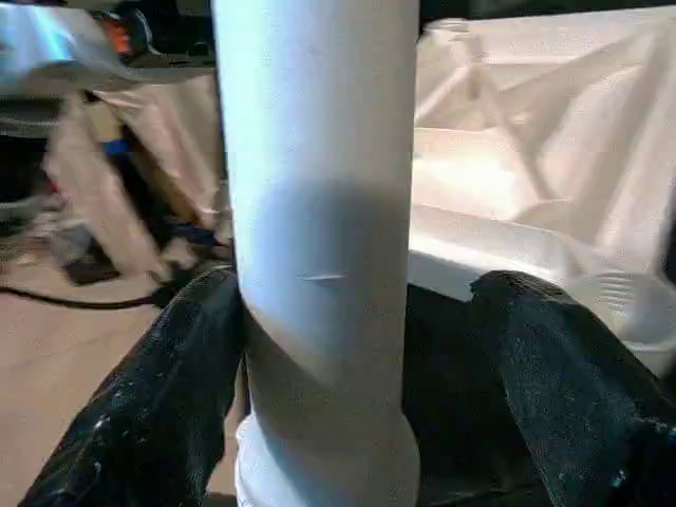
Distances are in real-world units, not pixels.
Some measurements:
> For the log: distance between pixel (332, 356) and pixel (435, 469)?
about 14.0cm
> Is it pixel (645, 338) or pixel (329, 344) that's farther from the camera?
pixel (645, 338)
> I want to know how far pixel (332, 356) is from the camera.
about 8.4cm
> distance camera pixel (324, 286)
about 7.9cm
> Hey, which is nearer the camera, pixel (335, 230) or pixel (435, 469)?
pixel (335, 230)
